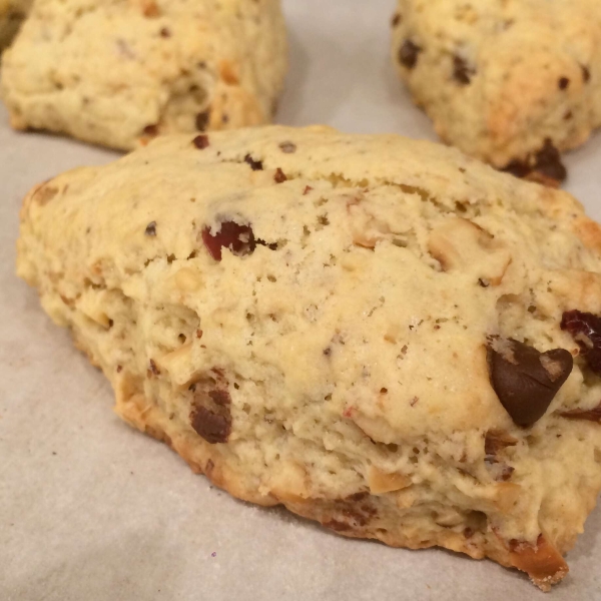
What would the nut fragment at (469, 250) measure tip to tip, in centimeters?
1.1 centimeters
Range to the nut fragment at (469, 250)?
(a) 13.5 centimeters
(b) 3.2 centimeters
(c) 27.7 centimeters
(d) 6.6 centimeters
a
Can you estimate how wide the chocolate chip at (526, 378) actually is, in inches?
0.4 inches
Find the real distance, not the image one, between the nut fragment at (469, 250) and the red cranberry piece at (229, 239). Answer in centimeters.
3.2 centimeters
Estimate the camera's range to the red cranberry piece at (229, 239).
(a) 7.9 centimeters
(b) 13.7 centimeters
b
